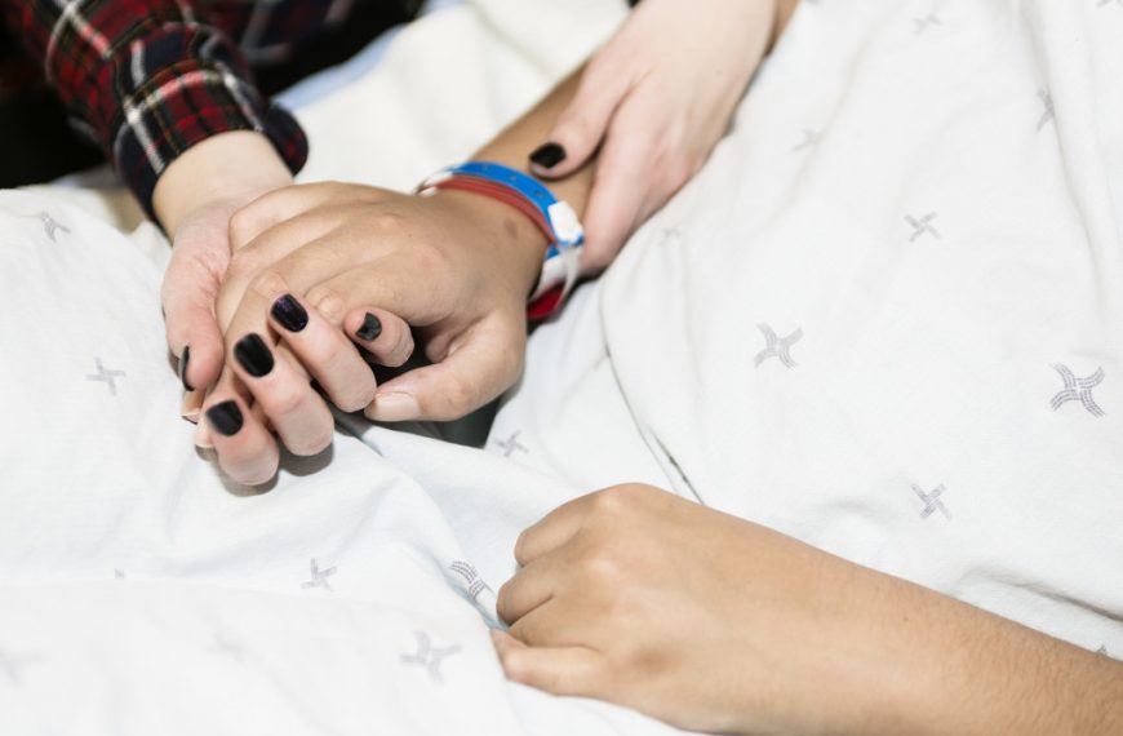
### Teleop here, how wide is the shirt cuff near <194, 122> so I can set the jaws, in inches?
about 3.1 in

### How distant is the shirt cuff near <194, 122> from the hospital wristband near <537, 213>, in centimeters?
about 15.7 cm

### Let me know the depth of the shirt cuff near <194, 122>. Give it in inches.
about 26.9 in

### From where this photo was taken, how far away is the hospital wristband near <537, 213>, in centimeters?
about 68.5 cm

